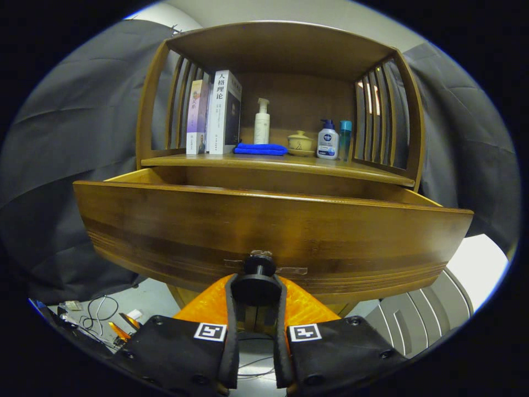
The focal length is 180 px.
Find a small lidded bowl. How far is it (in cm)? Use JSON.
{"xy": [300, 142], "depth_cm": 46.5}
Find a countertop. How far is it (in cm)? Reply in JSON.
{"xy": [377, 172], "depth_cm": 27.2}
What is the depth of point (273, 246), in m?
0.143
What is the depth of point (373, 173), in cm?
25.8
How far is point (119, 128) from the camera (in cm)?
59.1
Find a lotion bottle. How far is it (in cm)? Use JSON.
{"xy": [327, 141], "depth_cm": 47.5}
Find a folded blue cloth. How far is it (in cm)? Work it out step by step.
Pixel: (260, 149)
Edges: (233, 148), (287, 150)
Size in the image = √((287 - 233)² + (150 - 148)²) = 54 px
Physical size ≈ 13.8 cm
Depth = focal length · physical size / size in the image = 180 · 13.8 / 54 = 46.0 cm
